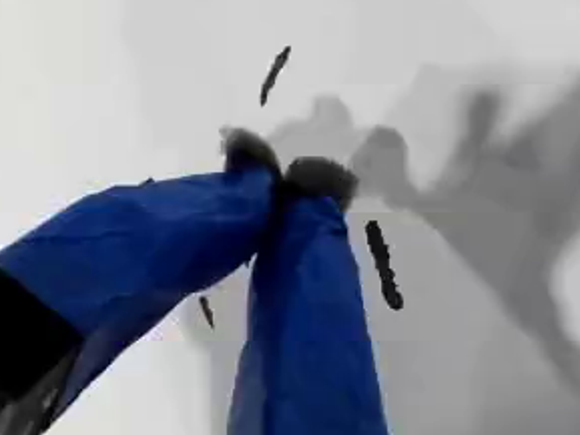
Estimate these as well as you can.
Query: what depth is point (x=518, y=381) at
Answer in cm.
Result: About 19.0 centimetres.
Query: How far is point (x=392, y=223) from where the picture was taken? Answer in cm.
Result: About 19.9 centimetres.
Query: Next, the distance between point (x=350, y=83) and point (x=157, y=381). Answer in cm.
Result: About 8.2 centimetres.
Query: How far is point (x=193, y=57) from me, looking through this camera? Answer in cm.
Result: About 21.5 centimetres.
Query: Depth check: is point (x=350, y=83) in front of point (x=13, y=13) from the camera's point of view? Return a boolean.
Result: True
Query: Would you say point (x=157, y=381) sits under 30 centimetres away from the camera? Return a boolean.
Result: True
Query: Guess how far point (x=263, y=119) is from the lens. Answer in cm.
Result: About 20.9 centimetres.
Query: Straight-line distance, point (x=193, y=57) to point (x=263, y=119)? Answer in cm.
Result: About 2.2 centimetres.
